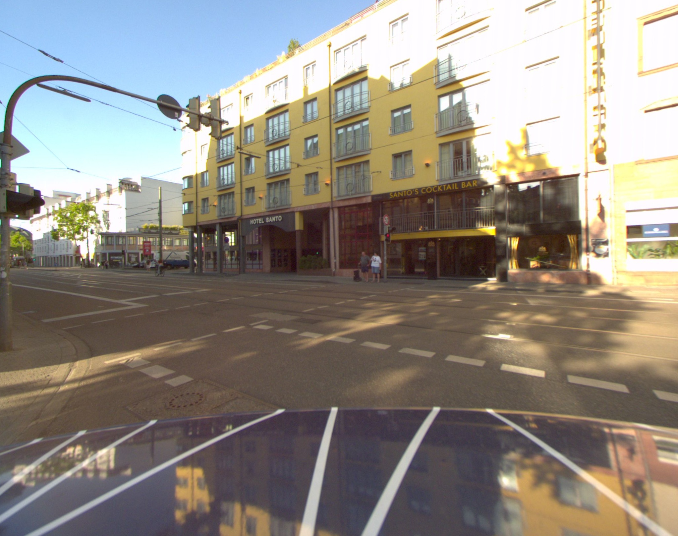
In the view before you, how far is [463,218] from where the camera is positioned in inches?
647

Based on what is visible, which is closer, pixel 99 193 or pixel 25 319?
pixel 25 319

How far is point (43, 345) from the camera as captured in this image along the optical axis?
6255 millimetres

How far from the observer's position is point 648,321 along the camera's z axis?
721cm

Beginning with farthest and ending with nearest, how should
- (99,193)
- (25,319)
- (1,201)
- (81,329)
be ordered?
1. (99,193)
2. (25,319)
3. (81,329)
4. (1,201)

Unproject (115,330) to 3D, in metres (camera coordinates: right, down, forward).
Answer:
(-5.48, 1.53, 7.37)

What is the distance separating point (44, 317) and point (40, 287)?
12804 millimetres

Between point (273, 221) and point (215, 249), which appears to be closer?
point (273, 221)

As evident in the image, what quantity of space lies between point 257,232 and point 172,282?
36.2 feet

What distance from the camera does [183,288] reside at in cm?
1667

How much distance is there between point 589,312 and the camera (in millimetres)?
8350

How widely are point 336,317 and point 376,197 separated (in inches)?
493

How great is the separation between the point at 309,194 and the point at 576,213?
51.8ft

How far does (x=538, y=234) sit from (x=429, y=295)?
21.5 feet

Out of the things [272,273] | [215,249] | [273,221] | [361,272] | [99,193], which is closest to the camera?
[361,272]

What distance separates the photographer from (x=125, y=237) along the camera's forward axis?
55551 mm

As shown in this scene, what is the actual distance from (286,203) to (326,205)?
394cm

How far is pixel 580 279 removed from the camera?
13.5 metres

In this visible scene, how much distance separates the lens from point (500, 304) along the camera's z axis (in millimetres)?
9935

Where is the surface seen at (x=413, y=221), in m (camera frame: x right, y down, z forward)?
(4.44, -2.79, 18.11)

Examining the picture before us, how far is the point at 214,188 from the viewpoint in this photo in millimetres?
28891

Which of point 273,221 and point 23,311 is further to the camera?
point 273,221

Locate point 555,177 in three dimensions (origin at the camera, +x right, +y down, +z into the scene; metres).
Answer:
(9.81, -4.10, 13.69)
